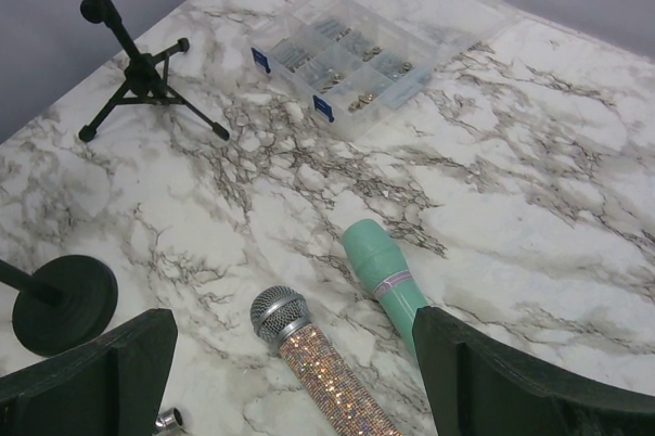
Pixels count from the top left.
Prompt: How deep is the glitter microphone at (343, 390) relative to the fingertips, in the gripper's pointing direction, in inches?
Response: Roughly 2.1 inches ahead of the tips.

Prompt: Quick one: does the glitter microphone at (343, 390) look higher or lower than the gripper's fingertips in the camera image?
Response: The glitter microphone at (343, 390) is lower in the camera image.

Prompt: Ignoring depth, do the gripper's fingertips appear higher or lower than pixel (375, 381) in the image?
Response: The gripper's fingertips are higher in the image.

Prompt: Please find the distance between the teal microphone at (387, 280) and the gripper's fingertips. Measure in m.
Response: That's about 0.219 meters.

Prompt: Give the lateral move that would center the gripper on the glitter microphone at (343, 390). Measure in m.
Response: For the glitter microphone at (343, 390): 0.031 meters right.

